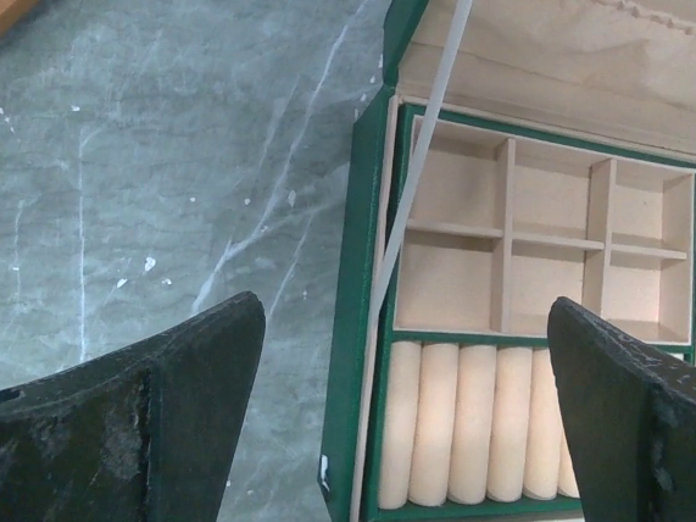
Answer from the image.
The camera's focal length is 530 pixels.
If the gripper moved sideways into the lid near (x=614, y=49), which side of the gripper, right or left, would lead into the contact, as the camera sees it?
right
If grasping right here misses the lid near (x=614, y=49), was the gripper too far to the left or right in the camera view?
left
